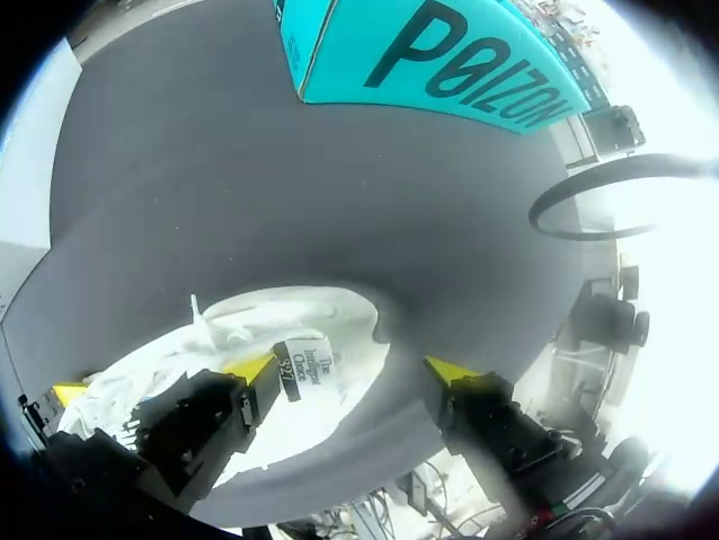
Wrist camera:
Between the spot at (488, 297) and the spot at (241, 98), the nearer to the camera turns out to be the spot at (241, 98).
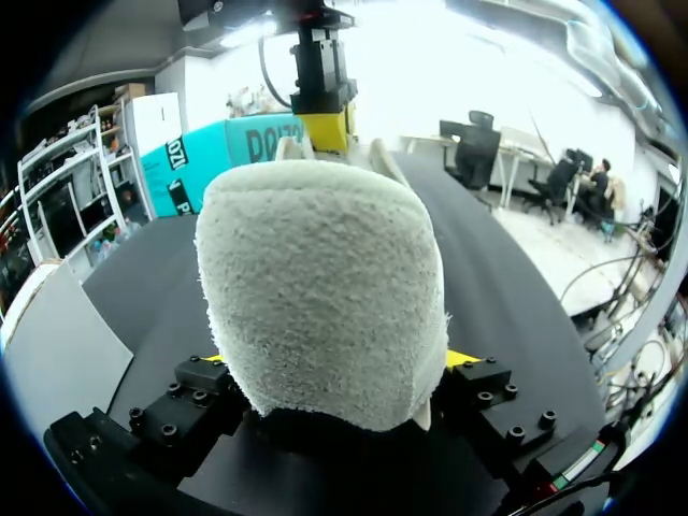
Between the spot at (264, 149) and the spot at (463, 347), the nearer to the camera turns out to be the spot at (463, 347).
